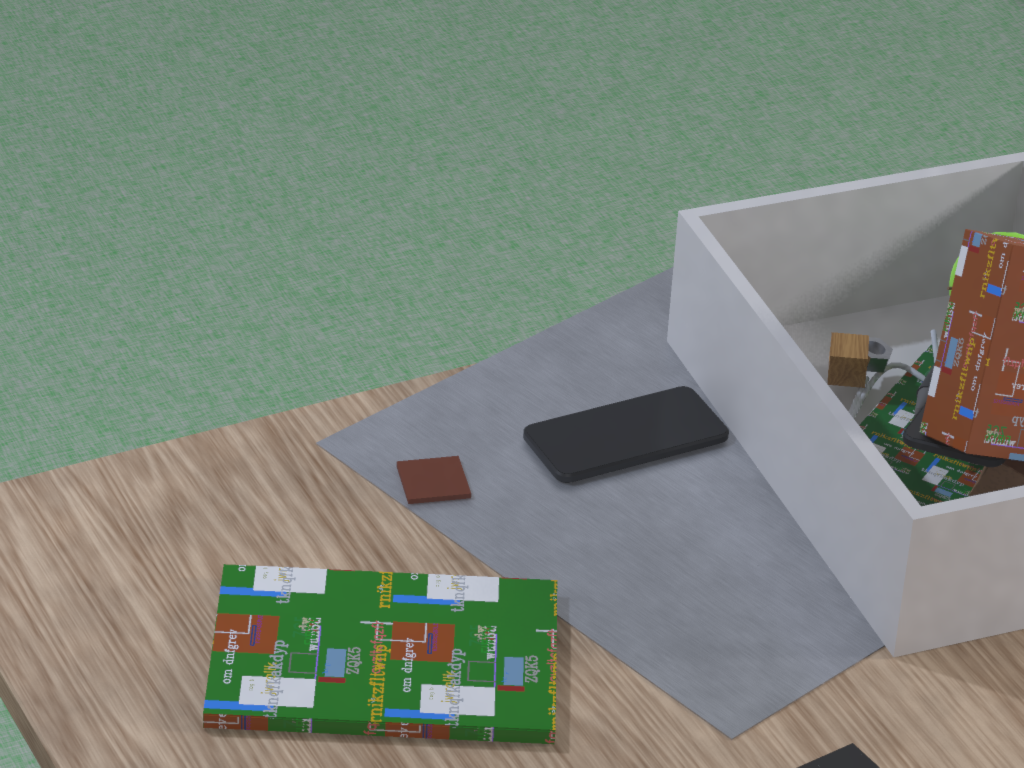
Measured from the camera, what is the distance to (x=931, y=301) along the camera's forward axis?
2.747m

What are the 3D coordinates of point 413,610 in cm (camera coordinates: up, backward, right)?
(-15.6, -238.9, -6.8)

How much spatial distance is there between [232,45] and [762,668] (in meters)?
2.483

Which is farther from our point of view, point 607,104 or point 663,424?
point 607,104

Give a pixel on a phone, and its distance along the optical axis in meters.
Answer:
(625, 434), 2.574 meters

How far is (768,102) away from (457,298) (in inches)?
25.42

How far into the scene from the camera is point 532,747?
7.542ft

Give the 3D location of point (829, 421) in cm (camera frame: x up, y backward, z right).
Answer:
(-2.6, -242.3, 22.2)

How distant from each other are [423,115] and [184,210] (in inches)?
15.36

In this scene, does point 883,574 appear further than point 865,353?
No

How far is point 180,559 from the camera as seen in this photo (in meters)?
2.444

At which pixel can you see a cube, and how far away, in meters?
(848,360), 2.598 meters

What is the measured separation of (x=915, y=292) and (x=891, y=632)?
0.434m

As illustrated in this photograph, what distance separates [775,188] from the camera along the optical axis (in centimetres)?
447.1

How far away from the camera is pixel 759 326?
2512 millimetres

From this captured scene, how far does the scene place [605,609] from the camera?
241.8cm

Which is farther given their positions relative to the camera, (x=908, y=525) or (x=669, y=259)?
(x=669, y=259)

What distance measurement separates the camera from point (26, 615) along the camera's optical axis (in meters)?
2.386

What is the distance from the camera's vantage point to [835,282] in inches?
106.46
